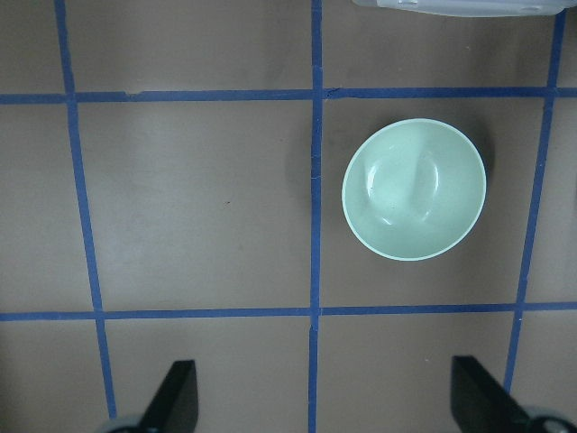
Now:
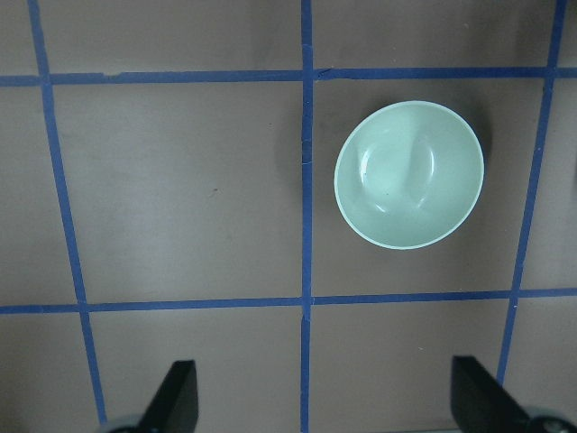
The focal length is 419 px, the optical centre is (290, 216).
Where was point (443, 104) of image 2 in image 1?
[446, 121]
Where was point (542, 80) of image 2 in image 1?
[542, 99]
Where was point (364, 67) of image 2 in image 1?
[371, 86]
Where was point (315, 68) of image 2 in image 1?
[324, 87]
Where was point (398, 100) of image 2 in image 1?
[403, 118]
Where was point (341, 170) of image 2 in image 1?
[348, 185]
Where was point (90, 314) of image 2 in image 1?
[105, 321]
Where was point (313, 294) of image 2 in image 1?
[321, 305]
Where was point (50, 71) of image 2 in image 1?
[76, 90]
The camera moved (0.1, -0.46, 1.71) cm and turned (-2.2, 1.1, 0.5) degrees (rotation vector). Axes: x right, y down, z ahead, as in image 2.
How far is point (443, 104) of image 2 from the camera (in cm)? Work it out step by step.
Same point in image 1: (446, 121)
Lens distortion: small
Without the rotation = (446, 121) rotated by (2.2, -1.1, -0.5) degrees = (437, 103)
Disparity in x = 437 - 443 = -6 px, too small to triangulate
Depth ≈ 41.3 cm
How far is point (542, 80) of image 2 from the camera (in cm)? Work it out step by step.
Same point in image 1: (542, 99)
Lens distortion: small
Without the rotation = (542, 99) rotated by (2.2, -1.1, -0.5) degrees = (533, 81)
Disparity in x = 533 - 542 = -9 px, too small to triangulate
Depth ≈ 40.9 cm
